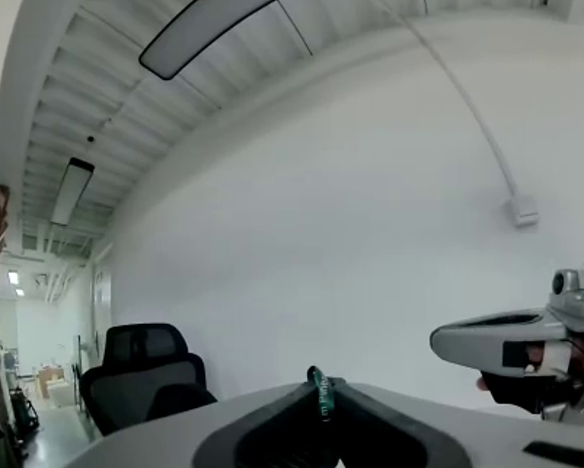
Q1. Which is nearer to the camera, would you say: the point at (203, 131) or the black office chair at (140, 373)?
A1. the black office chair at (140, 373)

Q2. How much distance separates the camera from the point at (131, 245)?
A2. 181.3 centimetres

Q3. Is the point at (243, 222) less than 50 centimetres away from where the picture was taken? Reply YES or NO.
A3. NO

Q4. Check which of the point at (289, 263) and the point at (220, 213) is farther from the camera.
A4. the point at (220, 213)

